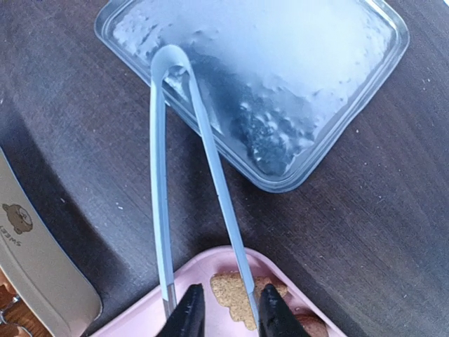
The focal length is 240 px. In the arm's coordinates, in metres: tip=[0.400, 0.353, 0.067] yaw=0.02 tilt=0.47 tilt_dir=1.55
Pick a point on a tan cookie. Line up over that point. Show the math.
Tan cookie: at (224, 291)
Where the gripper would land: (230, 262)
Offset right in the picture ≈ -0.004 m
Offset up in the picture ≈ -0.018 m
Picture right, in the arm's axes = (cos(yaw), sin(yaw)) = (cos(0.02), sin(0.02)) = (1.000, 0.020)
Picture up, in the arm's axes = (-sin(yaw), cos(yaw)) = (-0.020, 1.000)
Move = offset right × picture right + offset up × picture up = -0.004 × (1.000, 0.020) + (-0.018) × (-0.020, 1.000) = (-0.004, -0.018) m
Goal = tip + move = (0.400, 0.353) + (-0.004, -0.018) = (0.396, 0.335) m
Distance to move = √((-0.004)² + (-0.018)²) = 0.018 m
Lined up before the move (within 0.02 m)? 0.018 < 0.02, so yes
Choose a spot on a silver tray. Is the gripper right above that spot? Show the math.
Silver tray: at (280, 63)
Where the gripper would land: (230, 262)
Offset right in the picture ≈ 0.035 m
Offset up in the picture ≈ 0.124 m
Picture right, in the arm's axes = (cos(yaw), sin(yaw)) = (cos(0.02), sin(0.02)) = (1.000, 0.020)
Picture up, in the arm's axes = (-sin(yaw), cos(yaw)) = (-0.020, 1.000)
Move = offset right × picture right + offset up × picture up = 0.035 × (1.000, 0.020) + 0.124 × (-0.020, 1.000) = (0.033, 0.125) m
Goal = tip + move = (0.400, 0.353) + (0.033, 0.125) = (0.433, 0.478) m
Distance to move = √(0.033² + 0.125²) = 0.129 m
Lined up (within 0.02 m)? 0.129 ≥ 0.02, so no
